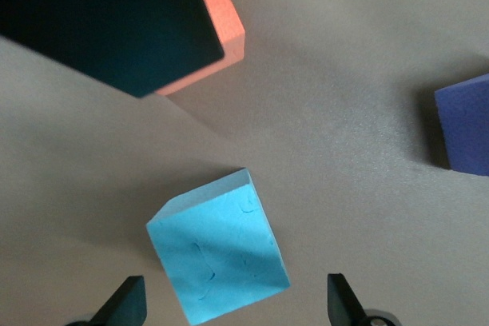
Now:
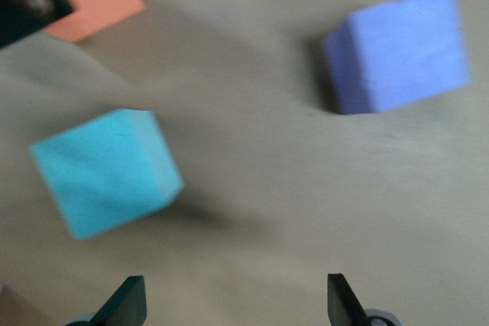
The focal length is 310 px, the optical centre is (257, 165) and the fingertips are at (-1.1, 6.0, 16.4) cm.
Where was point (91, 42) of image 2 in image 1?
[182, 94]
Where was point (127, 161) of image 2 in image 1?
[252, 241]
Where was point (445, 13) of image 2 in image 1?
out of view
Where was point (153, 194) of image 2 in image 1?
[280, 277]
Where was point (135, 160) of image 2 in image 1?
[260, 239]
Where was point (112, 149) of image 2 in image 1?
[236, 228]
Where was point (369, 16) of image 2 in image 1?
out of view
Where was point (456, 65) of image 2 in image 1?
out of view
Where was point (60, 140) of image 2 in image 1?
[180, 217]
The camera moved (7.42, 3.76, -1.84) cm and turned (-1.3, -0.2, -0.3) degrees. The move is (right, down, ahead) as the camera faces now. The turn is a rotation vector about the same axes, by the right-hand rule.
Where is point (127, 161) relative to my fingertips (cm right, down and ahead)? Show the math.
In image 1: (252, 241)
Lens distortion: small
Without the rotation = (252, 241) rotated by (1.3, 0.2, 0.3) degrees = (253, 234)
Parallax in x = 253 - 127 = 126 px
Pixels from centre = 253 - 257 = -4 px
Depth = (focal length × move right - pixels from centre × move ahead) / parallax = (310 × 7.42 - (-4) × (-1.84)) / 126 = (2300.2 - 7.36) / 126 = 2292.84 / 126 = 18.2 cm
Right of the camera = (x - centre x) × depth / focal length = (127 - 257) × 18.2 / 310 = -7.6 cm
Down from the camera = (y - centre y) × depth / focal length = (161 - 165) × 18.2 / 310 = -0.2 cm
From the fingertips = (right, down, depth) - fingertips = (-7.6, -0.2, 18.2) - (-1.1, 6.0, 16.4) = (-6.5, -6.2, 1.8) cm
Is that point where the fingertips would close? no
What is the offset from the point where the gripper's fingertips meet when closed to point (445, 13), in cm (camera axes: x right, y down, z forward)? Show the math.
In image 1: out of view, so can't triangulate
Depth ≈ 17.7 cm
Right of the camera ≈ 10.9 cm
Down from the camera ≈ -8.8 cm
From the fingertips = (right, down, depth) - fingertips = (10.9, -8.8, 17.7) - (-1.1, 6.0, 16.4) = (12.0, -14.8, 1.3) cm
Is that point where the fingertips would close? no
